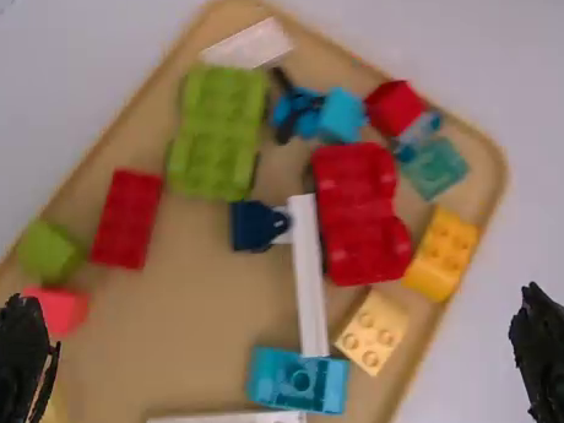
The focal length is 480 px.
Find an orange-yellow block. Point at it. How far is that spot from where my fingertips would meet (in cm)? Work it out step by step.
Where the fingertips would meet: at (276, 324), depth ≈ 9.5 cm
Orange-yellow block: at (442, 254), depth ≈ 32.3 cm
Ahead = object depth − fingertip depth = 32.3 − 9.5 = 22.8 cm
Right of the fingertips ≈ 11.3 cm
Down from the fingertips ≈ 3.6 cm
Total distance = √(ahead² + right² + down²) = √(22.8² + 11.3² + 3.6²) = 25.7 cm
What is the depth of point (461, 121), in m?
0.373
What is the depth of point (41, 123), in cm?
35.6
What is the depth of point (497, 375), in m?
0.327
